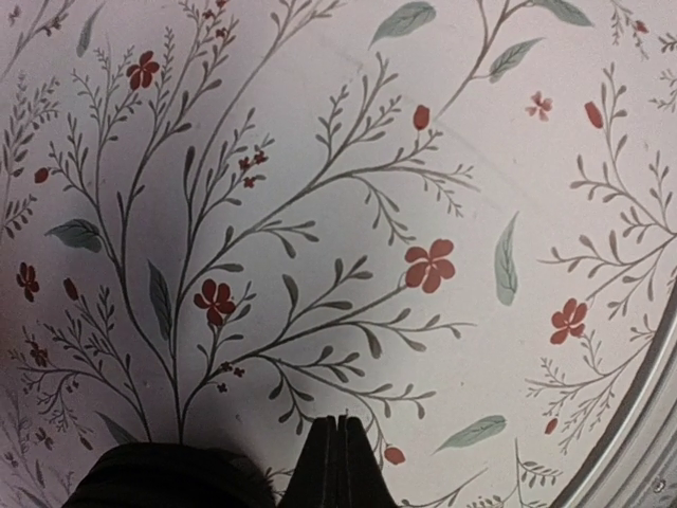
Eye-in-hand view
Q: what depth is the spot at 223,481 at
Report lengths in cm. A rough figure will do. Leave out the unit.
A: 11
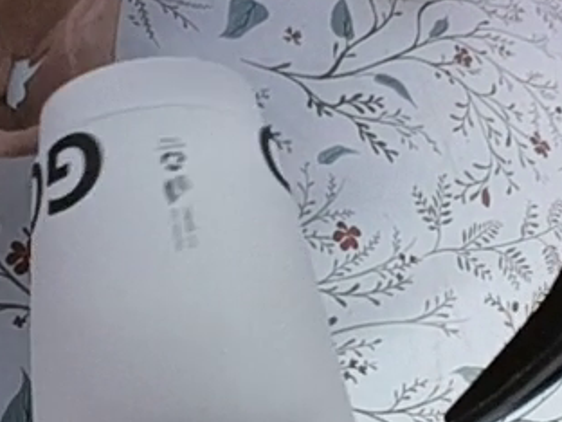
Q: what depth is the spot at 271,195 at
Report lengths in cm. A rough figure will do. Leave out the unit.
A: 14
